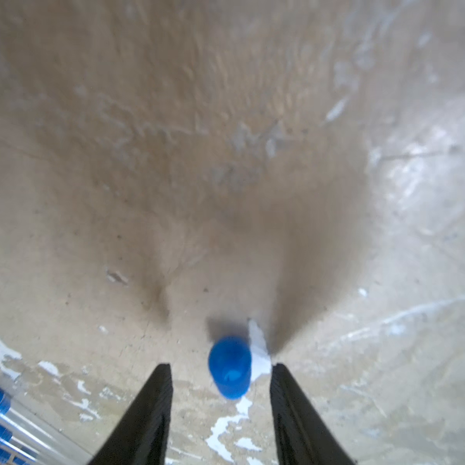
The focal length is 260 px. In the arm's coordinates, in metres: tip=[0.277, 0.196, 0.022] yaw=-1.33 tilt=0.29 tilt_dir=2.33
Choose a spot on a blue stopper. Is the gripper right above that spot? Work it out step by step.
Blue stopper: pixel (230, 357)
Spot straight below the gripper: (221, 379)
Error right in the image ≈ 0.003 m
Error up in the image ≈ 0.007 m
Image right, in the arm's axes = (cos(yaw), sin(yaw)) = (cos(-1.33), sin(-1.33)) = (0.238, -0.971)
Image up, in the arm's axes = (-sin(yaw), cos(yaw)) = (0.971, 0.238)
Move = error right × image right + error up × image up = 0.003 × (0.238, -0.971) + 0.007 × (0.971, 0.238) = (0.008, -0.001) m
New position = tip + move = (0.277, 0.196) + (0.008, -0.001) = (0.285, 0.195) m
Distance to move = √(0.008² + (-0.001)²) = 0.008 m
Lined up (within 0.02 m)? 0.008 < 0.02, so yes
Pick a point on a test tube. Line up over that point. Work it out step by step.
Test tube: pixel (38, 436)
Spot straight below the gripper: (221, 379)
Error right in the image ≈ -0.192 m
Error up in the image ≈ -0.214 m
Image right, in the arm's axes = (cos(yaw), sin(yaw)) = (cos(-1.33), sin(-1.33)) = (0.238, -0.971)
Image up, in the arm's axes = (-sin(yaw), cos(yaw)) = (0.971, 0.238)
Move = error right × image right + error up × image up = -0.192 × (0.238, -0.971) + (-0.214) × (0.971, 0.238) = (-0.253, 0.135) m
New position = tip + move = (0.277, 0.196) + (-0.253, 0.135) = (0.024, 0.331) m
Distance to move = √((-0.253)² + 0.135²) = 0.287 m
Lined up before moving (within 0.02 m)? 0.287 ≥ 0.02, so no
